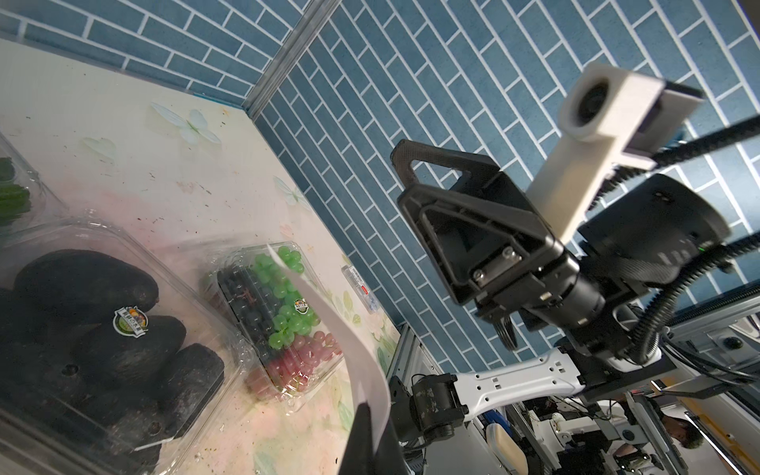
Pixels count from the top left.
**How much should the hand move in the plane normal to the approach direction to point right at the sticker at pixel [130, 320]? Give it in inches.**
Left: 7.4 in / down: 1.9 in

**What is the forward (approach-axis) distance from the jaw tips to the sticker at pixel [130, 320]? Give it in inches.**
About 4.0 in

